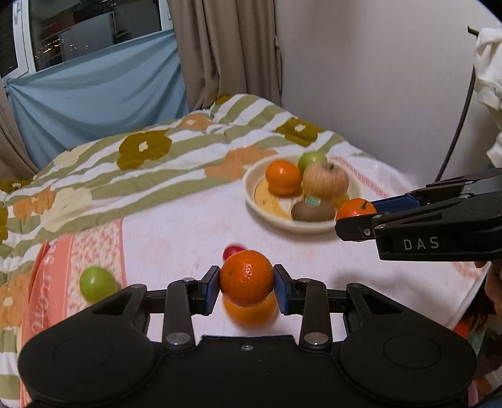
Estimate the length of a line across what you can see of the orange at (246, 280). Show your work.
Physical span ~ 3.4 cm
Edge pixels: (242, 250), (250, 306)
Span in pixels = sqrt((250 - 242)**2 + (306 - 250)**2) = 57 px
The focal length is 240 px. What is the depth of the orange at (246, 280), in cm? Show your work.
Distance = focal length * physical span / span in pixels = 240 * 3.4 / 57 = 14.3 cm
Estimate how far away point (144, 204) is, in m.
0.697
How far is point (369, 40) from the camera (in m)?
0.698
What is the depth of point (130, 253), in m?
0.321
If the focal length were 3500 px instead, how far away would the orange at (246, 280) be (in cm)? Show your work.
Distance = focal length * physical span / span in pixels = 3500 * 3.4 / 57 = 208.8 cm
